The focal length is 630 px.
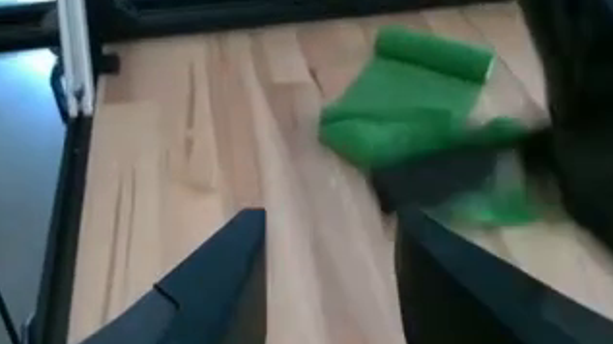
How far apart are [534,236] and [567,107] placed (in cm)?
25.7

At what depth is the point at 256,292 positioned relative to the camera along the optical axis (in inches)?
3.38

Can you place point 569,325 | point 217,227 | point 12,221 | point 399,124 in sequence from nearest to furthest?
1. point 569,325
2. point 217,227
3. point 399,124
4. point 12,221

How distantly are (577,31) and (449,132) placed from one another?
1.006 feet

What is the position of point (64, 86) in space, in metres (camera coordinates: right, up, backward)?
(-0.215, 0.077, -0.540)

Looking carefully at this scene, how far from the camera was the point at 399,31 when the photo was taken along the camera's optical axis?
559 mm

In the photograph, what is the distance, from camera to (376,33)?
0.596m

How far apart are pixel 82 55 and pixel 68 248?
18.6 centimetres

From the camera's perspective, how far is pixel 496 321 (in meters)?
0.069

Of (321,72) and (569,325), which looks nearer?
(569,325)

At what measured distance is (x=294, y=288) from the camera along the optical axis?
0.380 m

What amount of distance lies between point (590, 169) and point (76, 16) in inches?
17.90

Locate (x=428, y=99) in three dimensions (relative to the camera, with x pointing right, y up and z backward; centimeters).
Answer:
(9.9, 6.0, -51.1)

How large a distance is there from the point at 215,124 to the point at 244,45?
118 millimetres

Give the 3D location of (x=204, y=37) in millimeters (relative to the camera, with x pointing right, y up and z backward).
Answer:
(-99, 130, -591)

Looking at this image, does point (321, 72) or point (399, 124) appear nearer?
point (399, 124)

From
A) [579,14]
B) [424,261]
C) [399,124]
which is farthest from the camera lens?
[399,124]

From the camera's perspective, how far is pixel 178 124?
494mm

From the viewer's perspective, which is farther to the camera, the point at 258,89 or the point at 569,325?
the point at 258,89

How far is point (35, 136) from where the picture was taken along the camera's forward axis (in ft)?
5.205

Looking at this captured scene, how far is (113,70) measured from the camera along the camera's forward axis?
1.793ft

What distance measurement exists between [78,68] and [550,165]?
0.431 m

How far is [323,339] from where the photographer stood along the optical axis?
0.356 m
